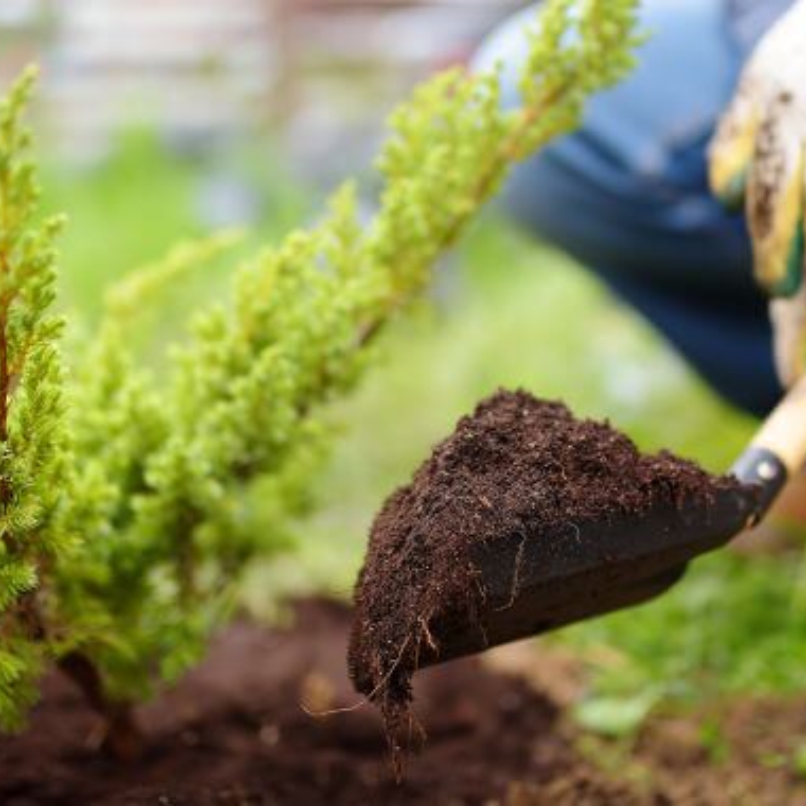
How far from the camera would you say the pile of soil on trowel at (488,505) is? Approx. 651 mm.
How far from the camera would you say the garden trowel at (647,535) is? Approx. 683 mm.
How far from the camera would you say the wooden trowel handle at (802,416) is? Approx. 743 mm.
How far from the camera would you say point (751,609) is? Approx. 1010 mm.
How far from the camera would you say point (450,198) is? Approx. 758 mm.
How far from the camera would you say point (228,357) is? Approx. 739 mm.
